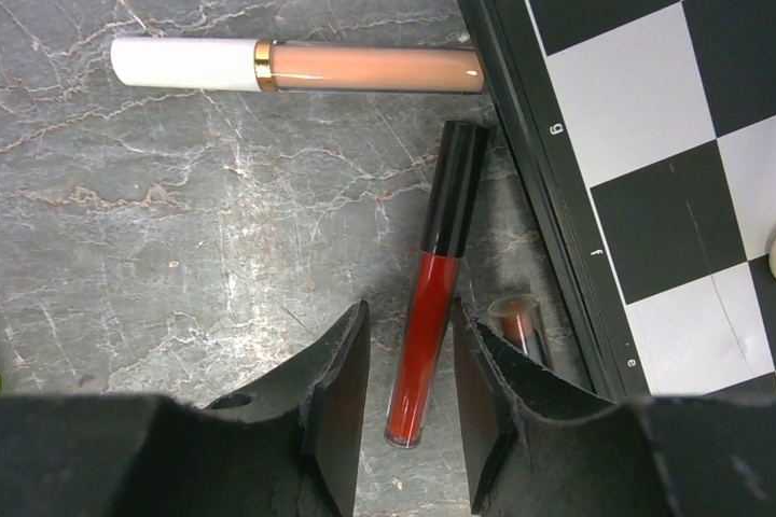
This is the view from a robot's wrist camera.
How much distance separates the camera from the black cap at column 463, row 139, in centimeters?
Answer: 13.1 cm
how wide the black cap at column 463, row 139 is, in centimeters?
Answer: 1.2 cm
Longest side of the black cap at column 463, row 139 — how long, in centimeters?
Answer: 3.8 cm
